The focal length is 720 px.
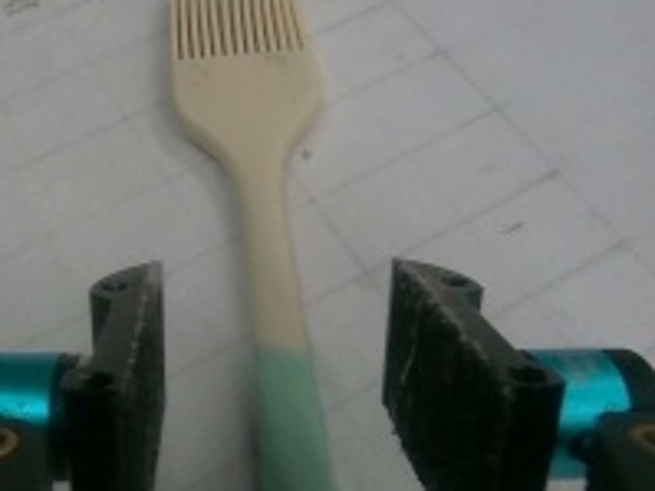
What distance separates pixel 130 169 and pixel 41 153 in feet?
0.067

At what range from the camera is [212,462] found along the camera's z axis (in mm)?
120

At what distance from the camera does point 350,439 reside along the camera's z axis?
0.126 meters

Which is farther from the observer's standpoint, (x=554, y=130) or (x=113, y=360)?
(x=554, y=130)

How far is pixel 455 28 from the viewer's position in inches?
7.06

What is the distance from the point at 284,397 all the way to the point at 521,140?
0.079m

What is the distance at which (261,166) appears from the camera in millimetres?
147

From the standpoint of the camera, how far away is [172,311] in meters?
0.134

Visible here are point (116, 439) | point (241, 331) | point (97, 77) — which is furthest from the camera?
point (97, 77)

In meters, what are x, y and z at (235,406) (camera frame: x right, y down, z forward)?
(-0.017, 0.029, 0.126)

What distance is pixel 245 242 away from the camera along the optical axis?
0.465ft

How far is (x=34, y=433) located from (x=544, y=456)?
0.049 meters

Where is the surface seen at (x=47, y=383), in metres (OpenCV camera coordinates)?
(-0.031, 0.015, 0.075)

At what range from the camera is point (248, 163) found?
14.7 centimetres

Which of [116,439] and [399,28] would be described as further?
[399,28]

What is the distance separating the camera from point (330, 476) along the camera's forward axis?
120 mm

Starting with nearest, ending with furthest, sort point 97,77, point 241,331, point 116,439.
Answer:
point 116,439
point 241,331
point 97,77

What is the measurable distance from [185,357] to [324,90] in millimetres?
71

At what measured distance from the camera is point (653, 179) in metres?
0.161

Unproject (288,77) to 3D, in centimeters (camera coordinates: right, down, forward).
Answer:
(-0.9, -3.6, 15.7)

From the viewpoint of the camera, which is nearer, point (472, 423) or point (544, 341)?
point (472, 423)

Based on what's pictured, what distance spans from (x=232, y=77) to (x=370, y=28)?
4.0 cm

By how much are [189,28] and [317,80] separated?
1.31 inches
